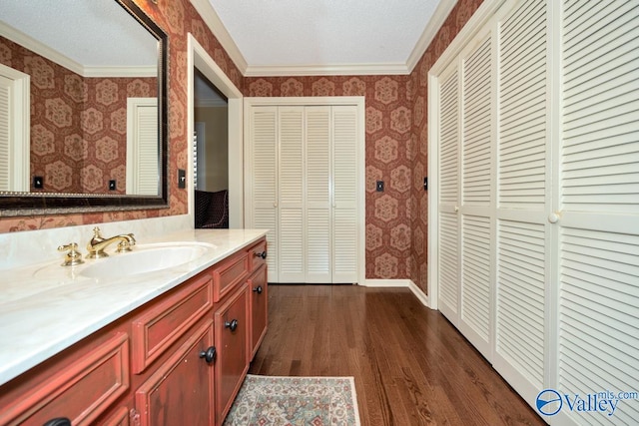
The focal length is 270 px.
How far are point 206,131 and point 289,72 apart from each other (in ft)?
6.11

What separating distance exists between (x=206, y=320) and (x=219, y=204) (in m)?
2.27

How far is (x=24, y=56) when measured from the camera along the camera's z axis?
2.94ft

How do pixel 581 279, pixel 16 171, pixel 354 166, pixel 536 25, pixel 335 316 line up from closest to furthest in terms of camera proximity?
1. pixel 16 171
2. pixel 581 279
3. pixel 536 25
4. pixel 335 316
5. pixel 354 166

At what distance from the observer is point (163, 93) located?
155 centimetres

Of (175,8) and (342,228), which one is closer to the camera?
(175,8)

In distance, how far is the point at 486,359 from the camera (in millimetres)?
1664

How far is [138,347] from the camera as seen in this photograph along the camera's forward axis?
613 millimetres

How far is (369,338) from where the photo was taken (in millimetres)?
1948

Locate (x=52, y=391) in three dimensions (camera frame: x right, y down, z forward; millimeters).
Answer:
(-413, 277, 414)

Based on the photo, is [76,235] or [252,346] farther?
[252,346]

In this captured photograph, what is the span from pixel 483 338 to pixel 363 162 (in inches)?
79.8

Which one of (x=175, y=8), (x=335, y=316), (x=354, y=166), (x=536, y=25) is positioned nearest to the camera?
(x=536, y=25)

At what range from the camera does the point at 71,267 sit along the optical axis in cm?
85

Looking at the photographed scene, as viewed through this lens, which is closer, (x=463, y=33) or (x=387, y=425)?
(x=387, y=425)

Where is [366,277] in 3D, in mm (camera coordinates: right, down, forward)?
(556, 760, 3135)

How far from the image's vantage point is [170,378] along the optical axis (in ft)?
2.41

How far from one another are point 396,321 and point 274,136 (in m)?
2.33

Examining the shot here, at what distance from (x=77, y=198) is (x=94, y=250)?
26 centimetres

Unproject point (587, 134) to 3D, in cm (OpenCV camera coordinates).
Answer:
(100, -30, 100)

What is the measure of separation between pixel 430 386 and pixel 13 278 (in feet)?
5.81

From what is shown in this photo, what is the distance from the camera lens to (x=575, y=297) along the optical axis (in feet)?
3.47

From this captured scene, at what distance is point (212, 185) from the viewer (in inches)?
165
